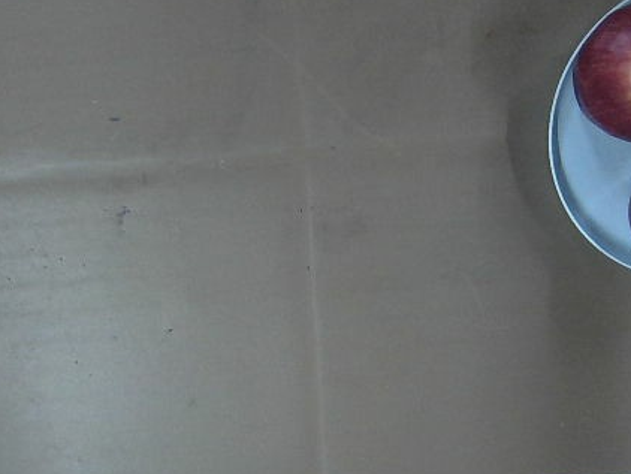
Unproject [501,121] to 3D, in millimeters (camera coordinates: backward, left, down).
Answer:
(-455, -117, -73)

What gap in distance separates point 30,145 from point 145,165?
0.07 metres

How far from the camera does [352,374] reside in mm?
467

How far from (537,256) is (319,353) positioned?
0.512 feet

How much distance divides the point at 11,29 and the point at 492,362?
1.242ft

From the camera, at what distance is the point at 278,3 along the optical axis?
1.434 ft

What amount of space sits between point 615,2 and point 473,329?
0.22 m

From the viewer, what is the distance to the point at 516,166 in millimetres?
458

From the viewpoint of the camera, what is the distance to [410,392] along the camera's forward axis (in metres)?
0.47

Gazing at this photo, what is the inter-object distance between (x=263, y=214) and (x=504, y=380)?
19.7 centimetres

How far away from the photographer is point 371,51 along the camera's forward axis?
0.44 meters

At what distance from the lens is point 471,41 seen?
0.45 m

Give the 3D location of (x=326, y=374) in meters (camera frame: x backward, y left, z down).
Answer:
(-0.465, -0.007, 0.093)

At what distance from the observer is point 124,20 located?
43.1 cm

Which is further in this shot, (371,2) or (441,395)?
(441,395)

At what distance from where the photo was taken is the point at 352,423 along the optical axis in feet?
1.54

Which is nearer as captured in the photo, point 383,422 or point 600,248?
point 600,248

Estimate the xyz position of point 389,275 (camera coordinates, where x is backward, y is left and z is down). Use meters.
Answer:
(-0.461, -0.048, 0.026)

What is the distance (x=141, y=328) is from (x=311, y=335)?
0.373 feet

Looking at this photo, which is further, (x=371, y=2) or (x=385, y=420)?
(x=385, y=420)

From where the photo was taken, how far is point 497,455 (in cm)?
48.0
